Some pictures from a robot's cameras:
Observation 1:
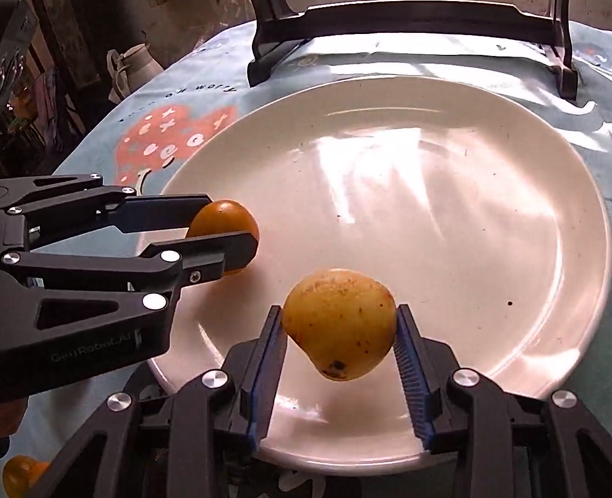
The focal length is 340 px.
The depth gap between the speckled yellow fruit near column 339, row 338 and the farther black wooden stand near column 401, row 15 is 19.4 cm.
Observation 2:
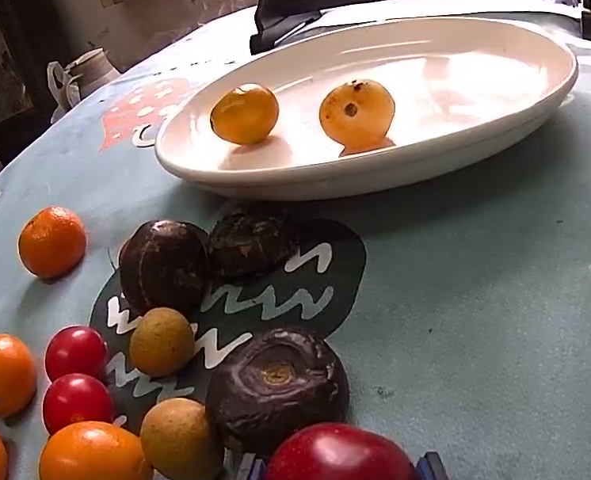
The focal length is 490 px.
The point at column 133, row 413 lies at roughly 17.6 cm from the camera.
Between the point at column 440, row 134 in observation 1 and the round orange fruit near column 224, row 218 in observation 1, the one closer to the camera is the round orange fruit near column 224, row 218 in observation 1.
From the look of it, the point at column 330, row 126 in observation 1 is 24.2 cm from the camera.
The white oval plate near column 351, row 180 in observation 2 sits 19.3 cm from the camera.
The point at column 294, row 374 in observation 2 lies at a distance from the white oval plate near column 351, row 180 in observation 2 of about 8.6 cm.
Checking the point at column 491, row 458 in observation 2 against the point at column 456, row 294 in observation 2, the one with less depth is the point at column 491, row 458 in observation 2.
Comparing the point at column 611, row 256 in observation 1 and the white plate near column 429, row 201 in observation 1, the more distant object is the white plate near column 429, row 201 in observation 1.
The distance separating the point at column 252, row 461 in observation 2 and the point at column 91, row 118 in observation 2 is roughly 48.2 cm.
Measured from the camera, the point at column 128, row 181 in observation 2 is 34.7 cm away.
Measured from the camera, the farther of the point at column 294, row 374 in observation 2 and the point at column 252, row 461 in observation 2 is the point at column 294, row 374 in observation 2.
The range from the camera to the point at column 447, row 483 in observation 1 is 10.2 cm.
